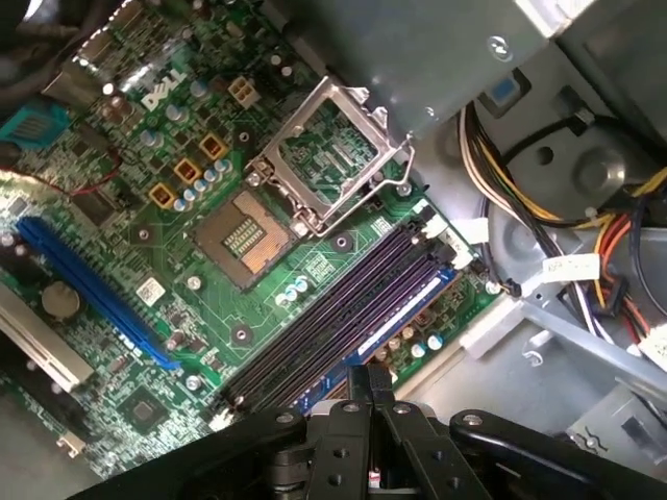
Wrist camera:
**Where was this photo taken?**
Inside an open metal computer case

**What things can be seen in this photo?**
Green circuit board, memory slots, cables, metal case, black gripper

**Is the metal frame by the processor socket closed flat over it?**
No, the metal frame is swung open, leaving the socket uncovered.

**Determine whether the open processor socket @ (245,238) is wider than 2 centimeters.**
Yes

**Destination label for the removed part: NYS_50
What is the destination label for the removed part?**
NYS_50

